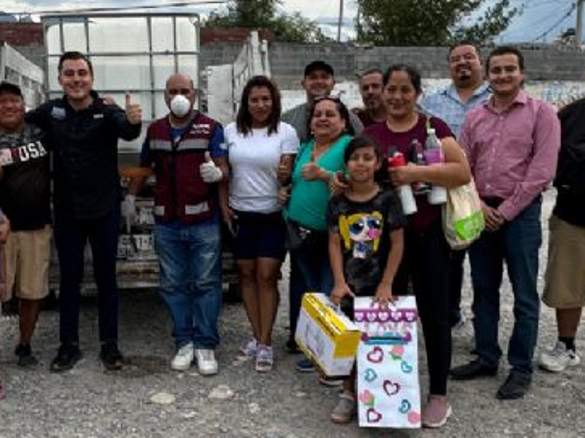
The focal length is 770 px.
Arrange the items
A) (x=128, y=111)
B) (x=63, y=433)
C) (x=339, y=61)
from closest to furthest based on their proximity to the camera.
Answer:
(x=63, y=433) → (x=128, y=111) → (x=339, y=61)

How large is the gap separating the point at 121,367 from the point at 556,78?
16835 millimetres

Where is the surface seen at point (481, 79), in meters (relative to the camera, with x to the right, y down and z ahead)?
(1.14, -0.85, 4.86)

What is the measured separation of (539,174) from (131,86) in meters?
3.96

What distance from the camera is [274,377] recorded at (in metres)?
4.48

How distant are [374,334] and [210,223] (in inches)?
51.7

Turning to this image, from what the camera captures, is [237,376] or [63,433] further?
[237,376]

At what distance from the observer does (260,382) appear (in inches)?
173

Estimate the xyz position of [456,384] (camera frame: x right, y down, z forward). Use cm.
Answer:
(91, 93, 443)

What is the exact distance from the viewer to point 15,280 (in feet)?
14.3

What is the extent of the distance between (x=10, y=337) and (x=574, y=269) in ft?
12.0

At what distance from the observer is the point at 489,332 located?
14.8 feet

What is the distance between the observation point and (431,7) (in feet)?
88.6

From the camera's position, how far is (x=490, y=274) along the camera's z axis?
4.46m

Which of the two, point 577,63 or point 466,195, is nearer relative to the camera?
point 466,195

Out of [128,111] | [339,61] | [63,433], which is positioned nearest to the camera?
[63,433]

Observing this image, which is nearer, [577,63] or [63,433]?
[63,433]

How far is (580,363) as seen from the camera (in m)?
4.84

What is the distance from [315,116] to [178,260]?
1.21m

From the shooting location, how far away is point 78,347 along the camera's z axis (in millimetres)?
4580

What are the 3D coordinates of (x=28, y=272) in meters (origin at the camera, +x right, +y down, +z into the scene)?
(-1.54, 0.31, 4.32)

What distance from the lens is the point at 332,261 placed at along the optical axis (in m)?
3.86

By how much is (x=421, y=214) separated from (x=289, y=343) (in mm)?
1626
